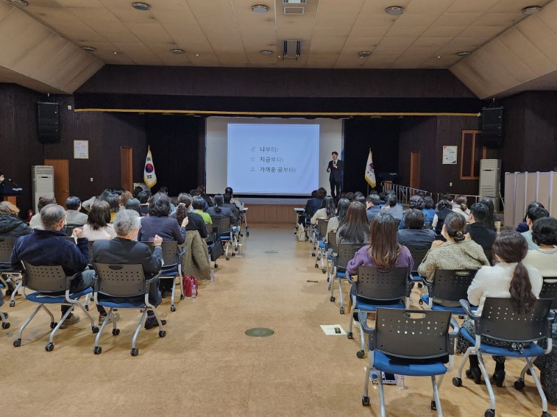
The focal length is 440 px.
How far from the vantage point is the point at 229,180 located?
13.6 m

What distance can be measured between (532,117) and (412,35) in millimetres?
4055

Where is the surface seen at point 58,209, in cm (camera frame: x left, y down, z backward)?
(190, 1, -384)

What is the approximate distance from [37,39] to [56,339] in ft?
23.3

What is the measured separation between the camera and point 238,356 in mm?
3744

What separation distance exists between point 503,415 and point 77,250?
350cm

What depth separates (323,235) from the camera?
7.29 meters

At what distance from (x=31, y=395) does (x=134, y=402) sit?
744 millimetres

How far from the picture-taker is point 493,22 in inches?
317

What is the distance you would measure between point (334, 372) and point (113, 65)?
10420 millimetres

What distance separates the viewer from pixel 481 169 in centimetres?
1172

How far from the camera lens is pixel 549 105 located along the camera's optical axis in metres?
10.5

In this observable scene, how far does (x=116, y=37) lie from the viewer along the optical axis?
360 inches

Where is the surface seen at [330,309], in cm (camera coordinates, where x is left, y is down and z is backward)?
(-60, 117, -515)

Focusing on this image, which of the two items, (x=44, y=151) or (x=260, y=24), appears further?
(x=44, y=151)

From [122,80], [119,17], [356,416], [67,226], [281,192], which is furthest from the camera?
[281,192]

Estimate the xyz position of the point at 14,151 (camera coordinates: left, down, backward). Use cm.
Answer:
(628, -136, -1055)

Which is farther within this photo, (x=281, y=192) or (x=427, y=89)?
(x=281, y=192)

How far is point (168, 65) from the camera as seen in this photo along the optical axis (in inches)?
448

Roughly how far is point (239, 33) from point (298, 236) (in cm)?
461

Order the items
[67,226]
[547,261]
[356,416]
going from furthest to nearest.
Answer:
[67,226], [547,261], [356,416]

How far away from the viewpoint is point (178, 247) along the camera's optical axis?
5.02 metres

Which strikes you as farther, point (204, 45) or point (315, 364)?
point (204, 45)
